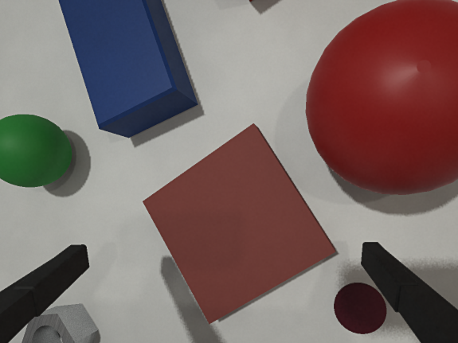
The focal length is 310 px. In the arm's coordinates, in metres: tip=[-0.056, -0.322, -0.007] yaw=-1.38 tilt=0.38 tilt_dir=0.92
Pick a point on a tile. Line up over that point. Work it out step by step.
Tile: at (236, 224)
Where the gripper would land: (245, 244)
Offset right in the image ≈ -0.005 m
Offset up in the image ≈ 0.009 m
Image right, in the arm's axes = (cos(yaw), sin(yaw)) = (cos(-1.38), sin(-1.38)) = (0.190, -0.982)
Image up, in the arm's axes = (-sin(yaw), cos(yaw)) = (0.982, 0.190)
Move = offset right × image right + offset up × image up = -0.005 × (0.190, -0.982) + 0.009 × (0.982, 0.190) = (0.008, 0.007) m
Target = tip + move = (-0.056, -0.322) + (0.008, 0.007) = (-0.048, -0.315) m
Length of the move = √(0.008² + 0.007²) = 0.011 m
Lined up to begin with (within 0.02 m)? 0.011 < 0.02, so yes
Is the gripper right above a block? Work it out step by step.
Block: at (128, 63)
Where the gripper would land: (245, 244)
Offset right in the image ≈ -0.054 m
Offset up in the image ≈ 0.088 m
Image right, in the arm's axes = (cos(yaw), sin(yaw)) = (cos(-1.38), sin(-1.38)) = (0.190, -0.982)
Image up, in the arm's axes = (-sin(yaw), cos(yaw)) = (0.982, 0.190)
Move = offset right × image right + offset up × image up = -0.054 × (0.190, -0.982) + 0.088 × (0.982, 0.190) = (0.076, 0.070) m
Target = tip + move = (-0.056, -0.322) + (0.076, 0.070) = (0.020, -0.252) m
Length of the move = √(0.076² + 0.070²) = 0.103 m
Lined up (within 0.02 m)? 0.103 ≥ 0.02, so no
